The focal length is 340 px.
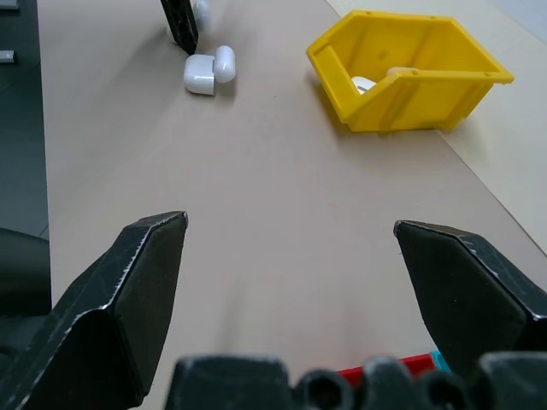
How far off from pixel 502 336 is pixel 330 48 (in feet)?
1.057

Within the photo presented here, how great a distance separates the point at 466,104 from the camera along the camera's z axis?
0.317 meters

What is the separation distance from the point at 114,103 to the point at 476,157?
1.145ft

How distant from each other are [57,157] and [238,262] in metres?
0.158

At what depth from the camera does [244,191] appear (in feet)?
0.857

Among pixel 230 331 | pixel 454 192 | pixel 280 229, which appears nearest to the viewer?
pixel 230 331

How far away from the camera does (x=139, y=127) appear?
28.1cm

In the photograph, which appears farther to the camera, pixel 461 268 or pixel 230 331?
pixel 230 331

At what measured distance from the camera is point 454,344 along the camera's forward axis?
74 millimetres

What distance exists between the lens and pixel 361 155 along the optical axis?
0.308m

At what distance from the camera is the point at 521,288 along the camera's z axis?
0.199 feet

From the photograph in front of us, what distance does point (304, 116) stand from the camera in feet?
1.067

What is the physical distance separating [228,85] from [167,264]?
283mm

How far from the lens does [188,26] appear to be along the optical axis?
0.330 meters

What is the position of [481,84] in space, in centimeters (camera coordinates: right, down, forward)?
(19.1, -10.8, 30.1)

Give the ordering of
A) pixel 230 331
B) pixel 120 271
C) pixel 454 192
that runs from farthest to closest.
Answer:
pixel 454 192, pixel 230 331, pixel 120 271

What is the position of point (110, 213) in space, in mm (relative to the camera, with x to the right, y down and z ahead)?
(-109, 7, 230)

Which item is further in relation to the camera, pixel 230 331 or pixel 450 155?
pixel 450 155

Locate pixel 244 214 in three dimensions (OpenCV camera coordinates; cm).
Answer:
(-1.9, 0.8, 24.9)

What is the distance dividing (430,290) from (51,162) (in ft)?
0.863

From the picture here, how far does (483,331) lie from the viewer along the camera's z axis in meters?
0.065

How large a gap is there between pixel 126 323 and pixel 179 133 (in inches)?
9.66

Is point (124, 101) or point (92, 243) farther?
point (124, 101)
